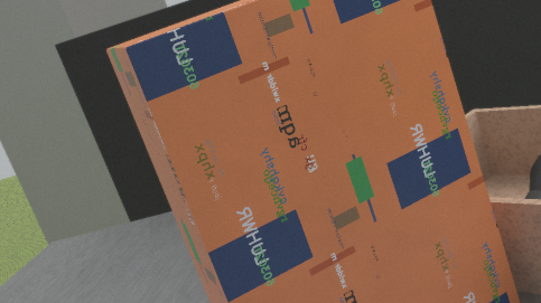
Operator: Is the box at (325, 183) in excess of 910 mm from the lens? True or false?
Robot: false
Operator: Looking at this photo, is the point at (451, 202) or the point at (35, 211) farther from where the picture was taken?
Robot: point at (35, 211)
Operator: Tell me which of the point at (165, 226) and the point at (364, 212) is more distant from the lens.
Robot: point at (165, 226)
Operator: How far does the point at (78, 162) lie from the point of view of this shot? (Unit: millimeters) Leave out the unit.
Robot: 2537
Operator: How far is the point at (504, 209) from where the picture was taken? (Unit: millimeters) Leave out the unit.
Robot: 540
Operator: how far the point at (451, 202) from the box at (325, 183)
(Unit: millimeters) Leave out the unit.
Robot: 96
Operator: How far into the scene is the point at (287, 189), counting from the camera? (Unit: millimeters) Leave out the unit.
Robot: 454
Operator: how far the point at (287, 189) from the point at (165, 226)
(Unit: millimeters) Leave out the unit.
Robot: 606
